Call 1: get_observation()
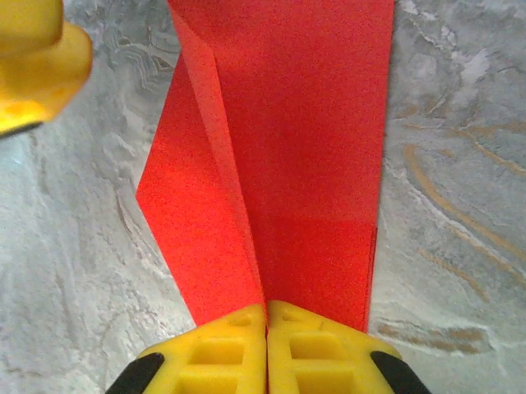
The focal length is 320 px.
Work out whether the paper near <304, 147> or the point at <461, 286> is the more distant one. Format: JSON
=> {"answer": "paper near <304, 147>"}
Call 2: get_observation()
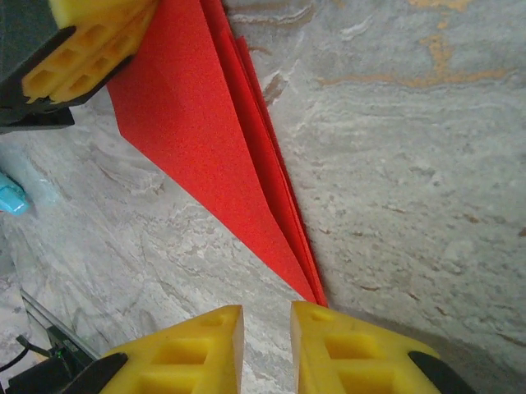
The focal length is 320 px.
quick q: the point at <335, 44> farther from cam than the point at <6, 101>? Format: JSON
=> {"answer": false}
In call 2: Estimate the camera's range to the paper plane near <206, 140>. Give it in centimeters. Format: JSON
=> {"answer_cm": 12.2}
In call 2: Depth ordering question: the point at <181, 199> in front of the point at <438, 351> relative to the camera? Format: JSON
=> {"answer": false}
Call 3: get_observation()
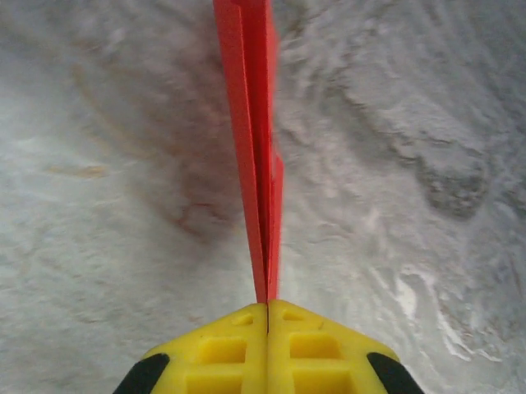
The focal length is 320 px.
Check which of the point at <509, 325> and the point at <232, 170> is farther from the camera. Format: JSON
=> {"answer": "point at <509, 325>"}
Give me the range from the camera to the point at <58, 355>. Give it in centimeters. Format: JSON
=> {"answer_cm": 13.3}
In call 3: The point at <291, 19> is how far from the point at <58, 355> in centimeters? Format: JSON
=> {"answer_cm": 23.3}
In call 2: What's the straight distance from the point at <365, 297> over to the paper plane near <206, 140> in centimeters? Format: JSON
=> {"answer_cm": 7.8}
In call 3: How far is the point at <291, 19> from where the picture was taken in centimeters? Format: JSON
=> {"answer_cm": 21.9}
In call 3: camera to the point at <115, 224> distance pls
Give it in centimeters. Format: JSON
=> {"answer_cm": 15.0}
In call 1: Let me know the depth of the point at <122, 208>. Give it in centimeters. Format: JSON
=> {"answer_cm": 15.6}
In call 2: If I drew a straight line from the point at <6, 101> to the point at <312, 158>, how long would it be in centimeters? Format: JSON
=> {"answer_cm": 10.5}
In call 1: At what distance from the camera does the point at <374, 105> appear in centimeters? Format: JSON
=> {"answer_cm": 9.8}
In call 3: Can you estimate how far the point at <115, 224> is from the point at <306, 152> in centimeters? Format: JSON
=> {"answer_cm": 12.4}
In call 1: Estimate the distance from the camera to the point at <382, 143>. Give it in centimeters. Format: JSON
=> {"answer_cm": 9.5}
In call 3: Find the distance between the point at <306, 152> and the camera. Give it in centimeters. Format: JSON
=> {"answer_cm": 21.3}
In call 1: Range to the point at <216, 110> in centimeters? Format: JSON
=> {"answer_cm": 13.2}
